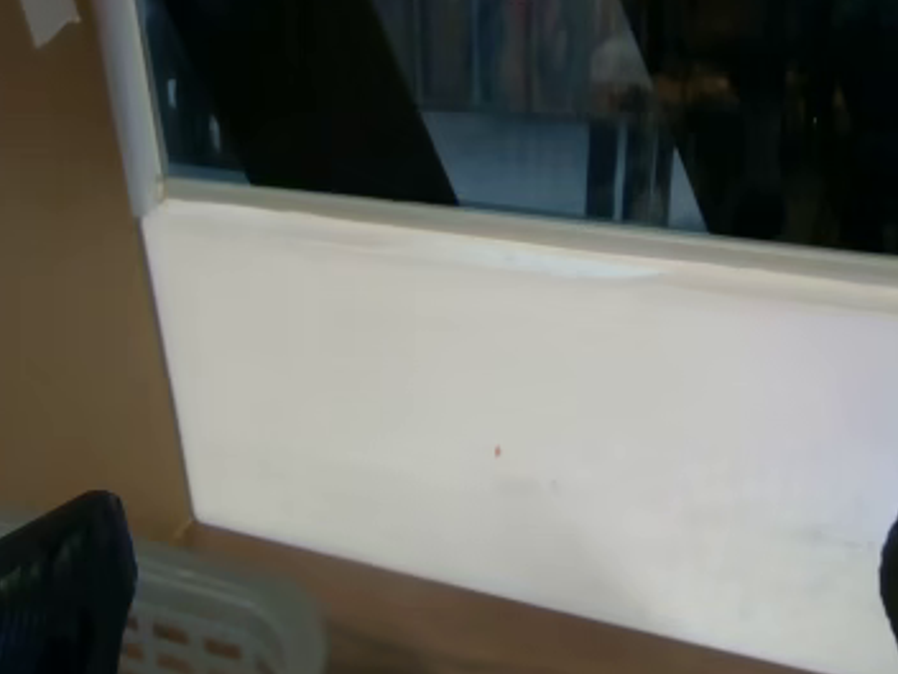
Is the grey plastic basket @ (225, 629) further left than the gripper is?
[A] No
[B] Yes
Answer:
B
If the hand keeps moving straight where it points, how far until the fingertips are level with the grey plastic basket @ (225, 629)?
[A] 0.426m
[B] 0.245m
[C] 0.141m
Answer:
B
